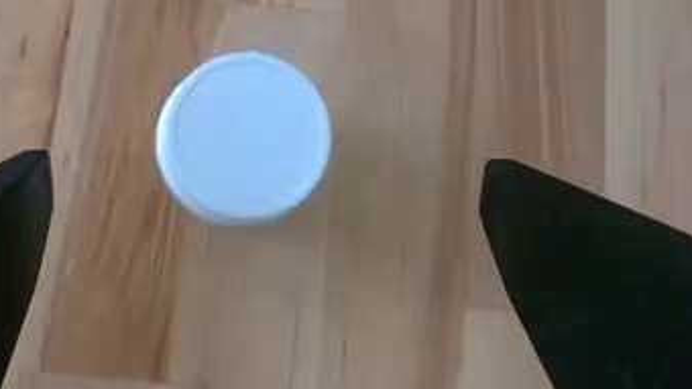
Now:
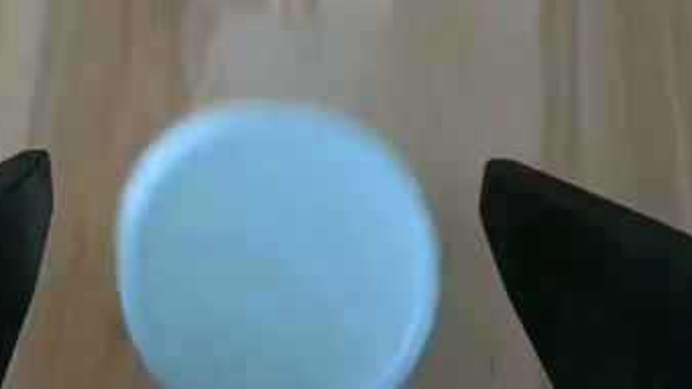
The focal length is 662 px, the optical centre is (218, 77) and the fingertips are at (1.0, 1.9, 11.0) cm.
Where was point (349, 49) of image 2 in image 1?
[314, 38]
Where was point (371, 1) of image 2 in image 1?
[331, 5]
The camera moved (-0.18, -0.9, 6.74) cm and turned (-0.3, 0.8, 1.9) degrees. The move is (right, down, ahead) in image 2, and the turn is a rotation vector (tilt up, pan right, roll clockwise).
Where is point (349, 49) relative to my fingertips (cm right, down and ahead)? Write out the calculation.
Match in image 1: (314, 38)
Lens distortion: small
With the camera's turn undone = (314, 38) rotated by (0.3, -0.8, -1.9) degrees = (303, 32)
Disparity in x = 303 - 349 = -46 px
Pixels from centre = 303 - 218 = 85 px
Depth = (focal length × move right - pixels from centre × move ahead) / disparity = (662 × (-0.18) - 85 × 6.74) / (-46) = (-119.16 - 572.9) / (-46) = -692.06 / (-46) = 15.0 cm
Right of the camera = (x - centre x) × depth / focal length = (349 - 218) × 15.0 / 662 = 3.0 cm
Down from the camera = (y - centre y) × depth / focal length = (49 - 77) × 15.0 / 662 = -0.6 cm
Offset = (right, down, depth) - fingertips = (3.0, -0.6, 15.0) - (1.0, 1.9, 11.0) = (2.0, -2.5, 4.0) cm
Between the fingers? no
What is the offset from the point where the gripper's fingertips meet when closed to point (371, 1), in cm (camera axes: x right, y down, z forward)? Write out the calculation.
Match in image 1: (331, 5)
Lens distortion: small
With the camera's turn undone = (331, 5) rotated by (0.3, -0.8, -1.9) degrees = (319, -2)
Disparity in x = 319 - 371 = -52 px
Pixels from centre = 319 - 218 = 101 px
Depth = (focal length × move right - pixels from centre × move ahead) / disparity = (662 × (-0.18) - 101 × 6.74) / (-52) = (-119.16 - 680.74) / (-52) = -799.9 / (-52) = 15.4 cm
Right of the camera = (x - centre x) × depth / focal length = (371 - 218) × 15.4 / 662 = 3.6 cm
Down from the camera = (y - centre y) × depth / focal length = (1 - 77) × 15.4 / 662 = -1.8 cm
Offset = (right, down, depth) - fingertips = (3.6, -1.8, 15.4) - (1.0, 1.9, 11.0) = (2.6, -3.7, 4.4) cm
Between the fingers? no
